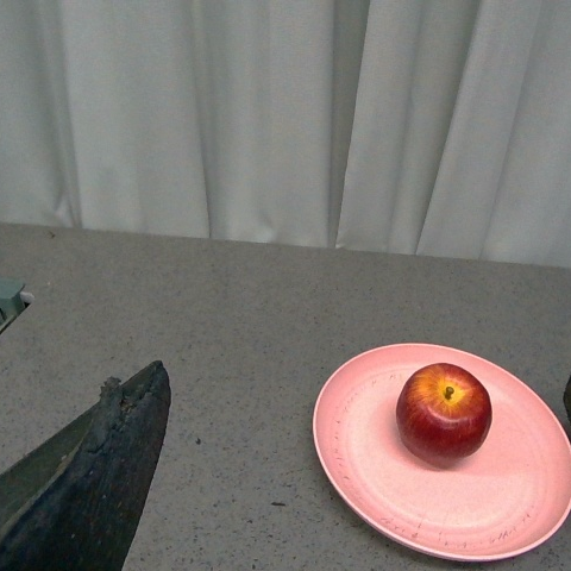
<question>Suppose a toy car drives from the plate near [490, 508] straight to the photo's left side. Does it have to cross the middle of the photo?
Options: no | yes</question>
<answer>yes</answer>
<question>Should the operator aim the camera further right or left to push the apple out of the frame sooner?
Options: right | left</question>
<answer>left</answer>
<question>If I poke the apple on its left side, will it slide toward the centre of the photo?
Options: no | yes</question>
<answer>no</answer>
